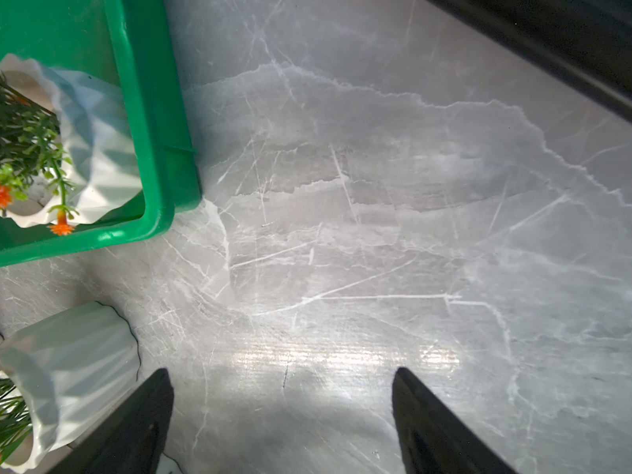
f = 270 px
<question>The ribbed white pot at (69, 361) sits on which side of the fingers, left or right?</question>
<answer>Left</answer>
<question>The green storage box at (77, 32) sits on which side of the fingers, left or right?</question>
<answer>Left</answer>
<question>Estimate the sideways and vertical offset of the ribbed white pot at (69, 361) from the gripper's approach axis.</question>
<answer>15.8 centimeters left; 8.0 centimeters down</answer>
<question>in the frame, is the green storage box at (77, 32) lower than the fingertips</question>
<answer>No</answer>
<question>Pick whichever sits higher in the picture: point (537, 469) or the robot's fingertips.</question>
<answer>The robot's fingertips</answer>
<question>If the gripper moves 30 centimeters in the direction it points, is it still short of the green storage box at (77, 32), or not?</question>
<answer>No</answer>
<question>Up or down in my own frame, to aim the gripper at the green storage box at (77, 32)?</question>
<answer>Up</answer>
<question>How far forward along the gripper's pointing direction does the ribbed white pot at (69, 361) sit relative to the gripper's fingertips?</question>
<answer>7.2 centimeters</answer>
